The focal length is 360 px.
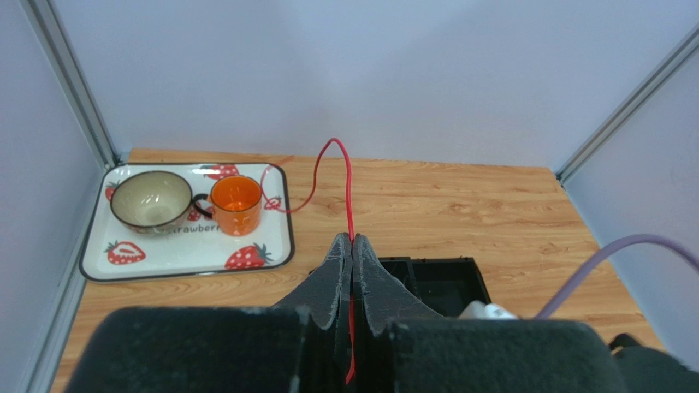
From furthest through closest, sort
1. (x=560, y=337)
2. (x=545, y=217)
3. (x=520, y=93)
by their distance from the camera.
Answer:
(x=545, y=217) → (x=520, y=93) → (x=560, y=337)

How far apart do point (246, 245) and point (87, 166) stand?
0.35 m

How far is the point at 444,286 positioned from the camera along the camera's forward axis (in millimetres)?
712

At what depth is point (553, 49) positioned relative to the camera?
28.54 inches

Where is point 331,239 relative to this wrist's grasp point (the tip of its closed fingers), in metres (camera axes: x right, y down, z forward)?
(-0.046, 0.063, 0.579)

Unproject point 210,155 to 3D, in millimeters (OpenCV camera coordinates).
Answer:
(-325, -99, 798)

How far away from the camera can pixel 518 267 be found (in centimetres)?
78.7

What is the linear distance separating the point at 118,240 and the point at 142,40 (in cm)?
35.1

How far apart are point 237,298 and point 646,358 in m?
0.55

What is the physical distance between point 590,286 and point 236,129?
86.7cm

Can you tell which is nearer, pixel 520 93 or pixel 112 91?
pixel 112 91

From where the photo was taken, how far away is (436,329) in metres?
0.03

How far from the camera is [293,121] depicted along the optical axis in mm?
776

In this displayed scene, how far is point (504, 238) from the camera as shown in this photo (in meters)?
0.83

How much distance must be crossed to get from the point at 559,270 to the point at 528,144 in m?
0.34

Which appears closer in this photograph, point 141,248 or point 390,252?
point 141,248

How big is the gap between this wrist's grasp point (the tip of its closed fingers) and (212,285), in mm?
546

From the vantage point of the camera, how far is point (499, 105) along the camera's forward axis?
823mm

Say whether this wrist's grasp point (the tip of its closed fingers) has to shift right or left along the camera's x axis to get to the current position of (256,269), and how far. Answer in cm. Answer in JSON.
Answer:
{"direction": "left", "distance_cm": 17.8}

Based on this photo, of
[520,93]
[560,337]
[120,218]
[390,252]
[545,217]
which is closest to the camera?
[560,337]

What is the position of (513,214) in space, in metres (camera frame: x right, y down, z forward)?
(0.399, 0.036, 0.889)

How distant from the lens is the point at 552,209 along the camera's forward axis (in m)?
0.93

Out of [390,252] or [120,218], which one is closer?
[120,218]

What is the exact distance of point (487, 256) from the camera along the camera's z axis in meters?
0.79

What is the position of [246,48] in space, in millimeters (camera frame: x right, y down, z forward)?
(-193, -271, 630)

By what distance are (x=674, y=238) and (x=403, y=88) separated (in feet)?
2.23

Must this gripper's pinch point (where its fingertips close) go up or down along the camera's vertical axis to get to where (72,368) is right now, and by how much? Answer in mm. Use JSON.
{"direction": "down", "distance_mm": 222}
